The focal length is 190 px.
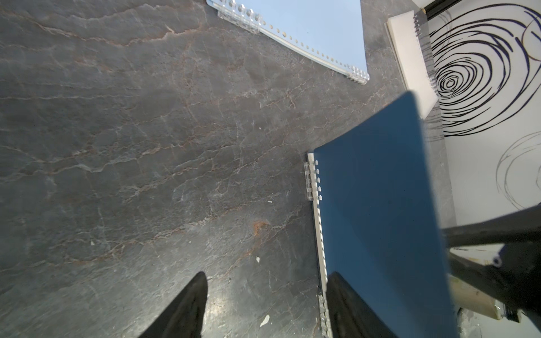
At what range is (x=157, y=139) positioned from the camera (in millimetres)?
144

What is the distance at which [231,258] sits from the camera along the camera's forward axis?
0.546 feet

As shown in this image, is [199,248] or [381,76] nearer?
[199,248]

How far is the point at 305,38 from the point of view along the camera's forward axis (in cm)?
24.1

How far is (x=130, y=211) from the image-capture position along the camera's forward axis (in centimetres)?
13.1

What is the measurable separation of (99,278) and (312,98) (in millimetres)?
255

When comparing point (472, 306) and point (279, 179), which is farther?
point (472, 306)

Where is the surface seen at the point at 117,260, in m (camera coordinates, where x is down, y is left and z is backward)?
(0.056, 0.100, -0.125)

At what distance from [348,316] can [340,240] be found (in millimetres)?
128

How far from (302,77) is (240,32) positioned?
8.7 cm

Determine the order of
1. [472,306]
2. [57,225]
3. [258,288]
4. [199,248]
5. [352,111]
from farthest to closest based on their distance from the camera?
[472,306] > [352,111] > [258,288] > [199,248] > [57,225]

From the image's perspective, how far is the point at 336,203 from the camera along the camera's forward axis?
19.6 cm

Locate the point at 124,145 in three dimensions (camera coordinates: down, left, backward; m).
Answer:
(-0.017, 0.101, -0.133)

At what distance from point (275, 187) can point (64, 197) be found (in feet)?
0.51

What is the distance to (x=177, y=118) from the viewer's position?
0.15 meters

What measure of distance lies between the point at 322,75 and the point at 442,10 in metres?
0.62

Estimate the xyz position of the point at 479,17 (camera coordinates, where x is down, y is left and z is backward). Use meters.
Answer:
(-0.386, -0.568, -0.509)

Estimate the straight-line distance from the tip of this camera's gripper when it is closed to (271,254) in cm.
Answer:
9.8

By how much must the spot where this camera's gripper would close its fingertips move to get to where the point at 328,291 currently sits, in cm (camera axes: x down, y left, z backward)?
(0.4, -2.9, 0.3)

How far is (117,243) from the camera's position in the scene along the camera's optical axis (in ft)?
0.41

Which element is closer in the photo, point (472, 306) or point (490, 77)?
point (472, 306)

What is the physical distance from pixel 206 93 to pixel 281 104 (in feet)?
0.28

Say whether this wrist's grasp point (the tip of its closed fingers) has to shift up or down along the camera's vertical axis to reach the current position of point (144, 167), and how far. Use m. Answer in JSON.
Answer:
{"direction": "up", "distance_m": 0.053}

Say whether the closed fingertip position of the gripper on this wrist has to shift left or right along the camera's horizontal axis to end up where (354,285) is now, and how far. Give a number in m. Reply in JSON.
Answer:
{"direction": "right", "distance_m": 0.079}

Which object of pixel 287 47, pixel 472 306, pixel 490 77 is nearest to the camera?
pixel 287 47

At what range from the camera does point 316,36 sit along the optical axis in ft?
0.83

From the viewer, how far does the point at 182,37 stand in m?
0.16
